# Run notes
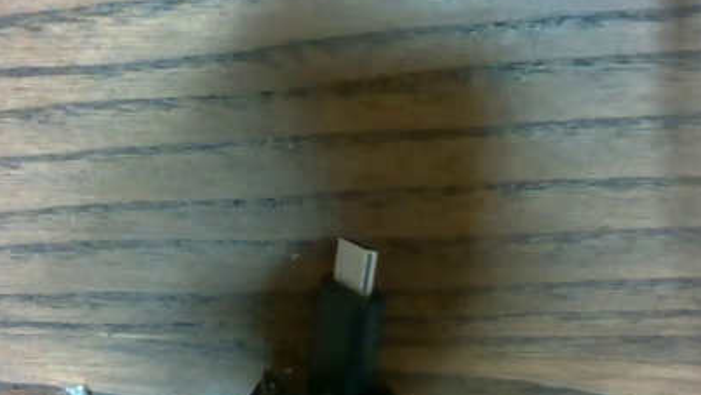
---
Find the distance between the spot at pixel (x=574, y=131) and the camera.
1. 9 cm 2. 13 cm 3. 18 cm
1. 9 cm
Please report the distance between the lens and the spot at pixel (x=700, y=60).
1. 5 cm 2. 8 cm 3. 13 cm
2. 8 cm
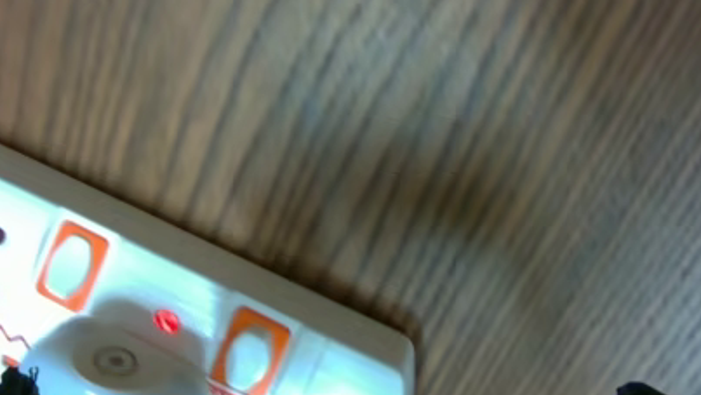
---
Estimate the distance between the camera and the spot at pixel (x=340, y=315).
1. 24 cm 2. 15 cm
2. 15 cm
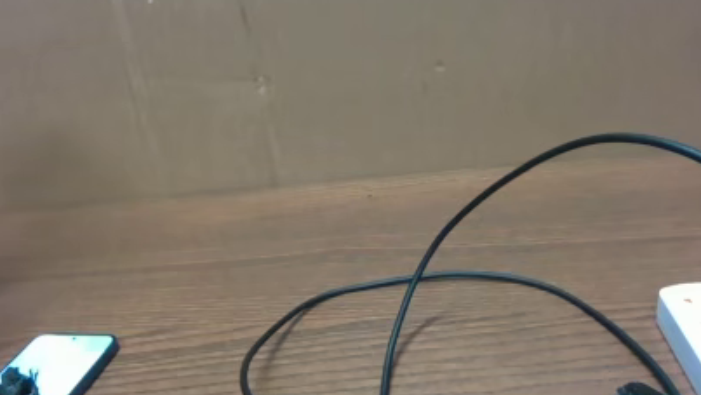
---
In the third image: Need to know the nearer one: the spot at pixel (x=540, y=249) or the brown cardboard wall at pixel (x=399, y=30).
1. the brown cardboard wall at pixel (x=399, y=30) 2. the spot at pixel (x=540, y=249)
2. the spot at pixel (x=540, y=249)
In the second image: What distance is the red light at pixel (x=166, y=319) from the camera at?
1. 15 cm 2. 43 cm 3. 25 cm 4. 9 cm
1. 15 cm
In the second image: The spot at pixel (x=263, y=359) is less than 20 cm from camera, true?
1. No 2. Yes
2. Yes
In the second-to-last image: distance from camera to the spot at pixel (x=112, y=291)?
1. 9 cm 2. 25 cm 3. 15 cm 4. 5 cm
3. 15 cm
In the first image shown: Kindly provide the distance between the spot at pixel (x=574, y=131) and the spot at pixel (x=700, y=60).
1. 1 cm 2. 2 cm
2. 2 cm
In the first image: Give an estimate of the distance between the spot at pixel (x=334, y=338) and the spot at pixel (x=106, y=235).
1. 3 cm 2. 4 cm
2. 4 cm
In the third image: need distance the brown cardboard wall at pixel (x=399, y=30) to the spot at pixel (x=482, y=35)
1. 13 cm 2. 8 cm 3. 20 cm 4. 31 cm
2. 8 cm
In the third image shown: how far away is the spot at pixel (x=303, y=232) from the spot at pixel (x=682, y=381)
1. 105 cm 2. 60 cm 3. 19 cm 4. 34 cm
4. 34 cm
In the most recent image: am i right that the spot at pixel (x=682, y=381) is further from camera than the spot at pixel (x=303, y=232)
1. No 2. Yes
1. No
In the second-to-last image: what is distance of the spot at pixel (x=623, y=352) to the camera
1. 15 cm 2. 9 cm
1. 15 cm
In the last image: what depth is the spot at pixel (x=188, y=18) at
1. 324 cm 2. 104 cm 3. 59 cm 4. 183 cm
3. 59 cm
